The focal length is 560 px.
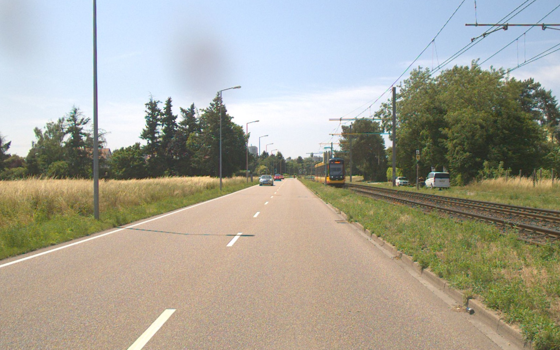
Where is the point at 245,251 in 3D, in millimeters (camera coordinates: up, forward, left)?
(-1479, 11247, 687)

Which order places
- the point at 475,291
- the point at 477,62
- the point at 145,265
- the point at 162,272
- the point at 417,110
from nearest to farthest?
the point at 475,291, the point at 162,272, the point at 145,265, the point at 477,62, the point at 417,110

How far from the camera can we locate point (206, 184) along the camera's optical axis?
47.7 meters

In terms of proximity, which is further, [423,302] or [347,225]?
[347,225]

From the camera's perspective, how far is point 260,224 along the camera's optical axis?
18.2 meters

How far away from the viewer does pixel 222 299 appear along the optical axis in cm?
697

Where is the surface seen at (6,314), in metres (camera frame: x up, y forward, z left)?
(-1.45, 6.19, 2.98)

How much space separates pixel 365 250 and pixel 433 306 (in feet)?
16.1

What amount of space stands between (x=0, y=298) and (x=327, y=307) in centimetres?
408

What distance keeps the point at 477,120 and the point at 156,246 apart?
48292 millimetres

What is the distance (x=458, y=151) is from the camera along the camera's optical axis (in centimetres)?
5846

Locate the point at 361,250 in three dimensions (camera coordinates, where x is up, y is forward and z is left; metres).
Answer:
(-1.51, 11.49, -1.69)

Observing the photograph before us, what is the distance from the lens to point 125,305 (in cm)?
669

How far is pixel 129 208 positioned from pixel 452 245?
15307 mm

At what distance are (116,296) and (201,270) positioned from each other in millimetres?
2139

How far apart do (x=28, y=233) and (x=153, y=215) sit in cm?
959

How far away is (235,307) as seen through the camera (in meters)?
6.62

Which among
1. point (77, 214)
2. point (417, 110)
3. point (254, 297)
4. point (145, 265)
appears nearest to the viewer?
point (254, 297)

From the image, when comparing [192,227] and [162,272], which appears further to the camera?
[192,227]

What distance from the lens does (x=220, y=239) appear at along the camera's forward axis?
13.7 meters

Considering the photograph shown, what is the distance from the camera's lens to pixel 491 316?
5.91 meters

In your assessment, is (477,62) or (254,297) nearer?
(254,297)

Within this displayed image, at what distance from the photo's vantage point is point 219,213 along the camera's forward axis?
2308cm
